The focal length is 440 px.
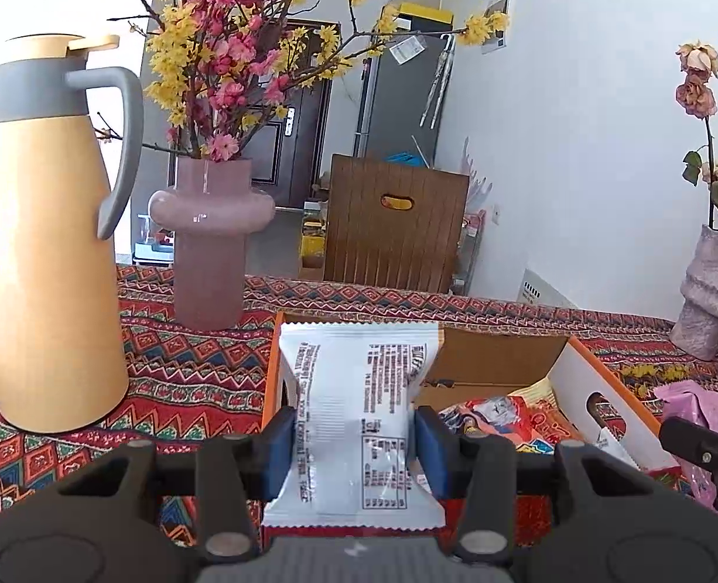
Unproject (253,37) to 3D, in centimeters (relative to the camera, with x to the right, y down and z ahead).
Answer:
(-8.6, -21.0, 31.0)

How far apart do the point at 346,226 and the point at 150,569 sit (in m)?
1.187

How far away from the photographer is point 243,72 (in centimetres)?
35.7

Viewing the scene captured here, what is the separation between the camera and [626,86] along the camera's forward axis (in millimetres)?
1048

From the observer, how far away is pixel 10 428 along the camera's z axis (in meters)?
0.272

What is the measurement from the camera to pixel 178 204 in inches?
17.13

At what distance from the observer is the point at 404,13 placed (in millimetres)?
2714

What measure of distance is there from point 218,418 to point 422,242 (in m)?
0.969

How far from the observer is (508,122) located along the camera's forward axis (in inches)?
74.18

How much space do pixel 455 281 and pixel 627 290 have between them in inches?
47.27

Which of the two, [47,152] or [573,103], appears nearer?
[47,152]

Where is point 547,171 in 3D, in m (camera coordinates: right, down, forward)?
(0.725, -0.469, 1.534)

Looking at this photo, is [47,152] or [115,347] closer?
[47,152]

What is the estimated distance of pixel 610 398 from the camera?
0.368m

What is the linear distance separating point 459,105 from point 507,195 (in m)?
1.034

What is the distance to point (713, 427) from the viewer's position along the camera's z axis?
15.8 centimetres

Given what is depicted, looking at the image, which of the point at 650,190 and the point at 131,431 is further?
the point at 650,190
